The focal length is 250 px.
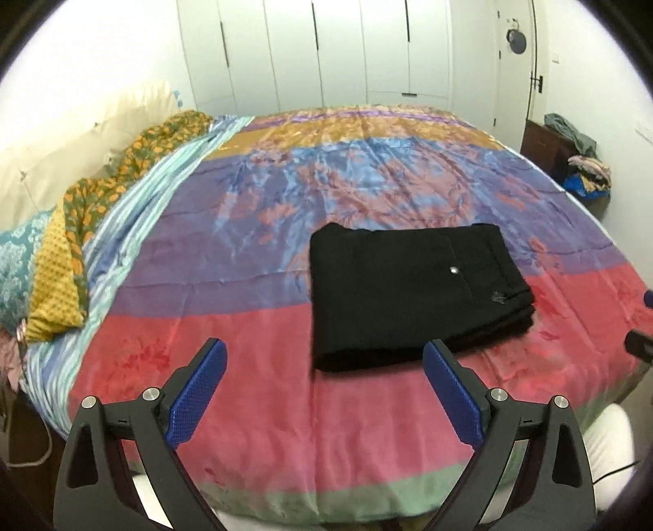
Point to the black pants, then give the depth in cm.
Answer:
[412,290], 30.3 cm

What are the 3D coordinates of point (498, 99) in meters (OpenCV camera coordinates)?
(2.102, -2.052, 1.937)

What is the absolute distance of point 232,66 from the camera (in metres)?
1.56

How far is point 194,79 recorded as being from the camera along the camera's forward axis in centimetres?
158.9

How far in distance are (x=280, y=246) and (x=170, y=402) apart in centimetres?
39.9

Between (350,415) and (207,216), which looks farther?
(207,216)

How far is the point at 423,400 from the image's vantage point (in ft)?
0.77

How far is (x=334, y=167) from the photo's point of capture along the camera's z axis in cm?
65.5

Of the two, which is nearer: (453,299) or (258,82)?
(453,299)

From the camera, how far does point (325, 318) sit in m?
0.29

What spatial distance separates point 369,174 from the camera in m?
0.61

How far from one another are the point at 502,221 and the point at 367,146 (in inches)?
19.95

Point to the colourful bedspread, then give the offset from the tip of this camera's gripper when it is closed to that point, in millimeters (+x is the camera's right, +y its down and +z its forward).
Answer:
(253, 253), offset (-125, -64, 311)

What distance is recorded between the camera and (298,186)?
23.54 inches

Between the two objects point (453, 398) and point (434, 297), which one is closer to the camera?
point (453, 398)

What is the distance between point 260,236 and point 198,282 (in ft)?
0.48

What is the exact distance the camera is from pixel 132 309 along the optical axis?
36.6 cm

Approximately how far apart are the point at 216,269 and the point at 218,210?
0.20 meters

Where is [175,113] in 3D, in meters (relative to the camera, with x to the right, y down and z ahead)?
(-0.968, -1.025, 1.207)

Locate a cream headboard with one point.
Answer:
(82, 139)
